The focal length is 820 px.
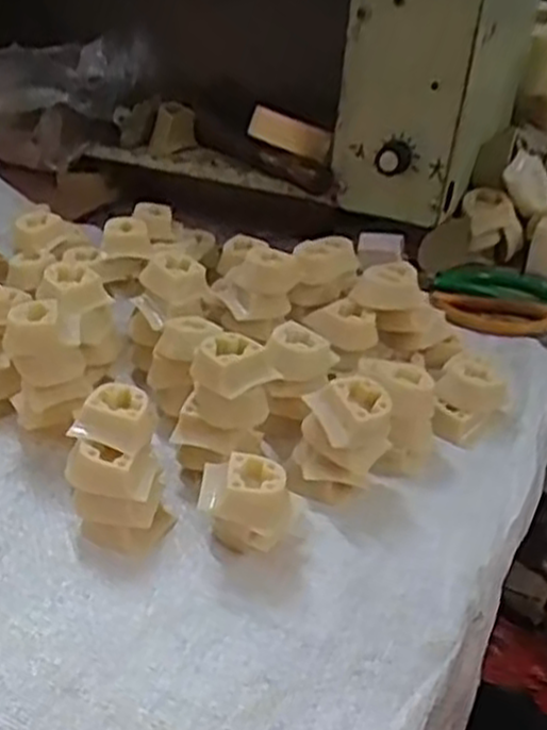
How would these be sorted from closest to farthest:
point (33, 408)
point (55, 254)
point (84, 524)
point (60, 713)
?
point (60, 713), point (84, 524), point (33, 408), point (55, 254)

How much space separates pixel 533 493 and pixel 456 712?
16.3cm

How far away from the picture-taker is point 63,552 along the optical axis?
1.353ft

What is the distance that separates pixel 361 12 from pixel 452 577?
17.84 inches

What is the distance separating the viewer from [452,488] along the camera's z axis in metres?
0.485

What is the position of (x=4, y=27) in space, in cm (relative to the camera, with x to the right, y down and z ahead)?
(-33.7, -41.3, 107.5)

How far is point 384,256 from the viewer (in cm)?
74.3

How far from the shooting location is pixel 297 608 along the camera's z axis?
0.391 meters

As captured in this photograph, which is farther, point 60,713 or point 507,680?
point 507,680

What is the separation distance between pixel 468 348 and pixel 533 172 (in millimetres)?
233

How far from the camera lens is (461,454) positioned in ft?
1.701

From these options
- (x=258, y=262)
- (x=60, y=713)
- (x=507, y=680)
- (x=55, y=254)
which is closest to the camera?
(x=60, y=713)

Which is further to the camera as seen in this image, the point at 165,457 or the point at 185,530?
the point at 165,457

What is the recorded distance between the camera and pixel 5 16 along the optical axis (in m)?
1.054

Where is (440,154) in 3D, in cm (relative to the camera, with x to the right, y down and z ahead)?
(12.8, -16.1, 71.6)

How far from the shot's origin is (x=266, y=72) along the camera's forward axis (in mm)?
963

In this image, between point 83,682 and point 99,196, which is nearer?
point 83,682

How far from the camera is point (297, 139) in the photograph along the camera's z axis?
766 mm

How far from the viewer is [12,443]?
19.39 inches

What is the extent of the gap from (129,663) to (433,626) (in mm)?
148

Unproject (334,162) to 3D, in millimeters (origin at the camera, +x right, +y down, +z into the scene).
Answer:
(49, -169, 761)

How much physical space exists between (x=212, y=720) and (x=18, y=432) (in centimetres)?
24.1

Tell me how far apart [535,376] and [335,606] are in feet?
0.923
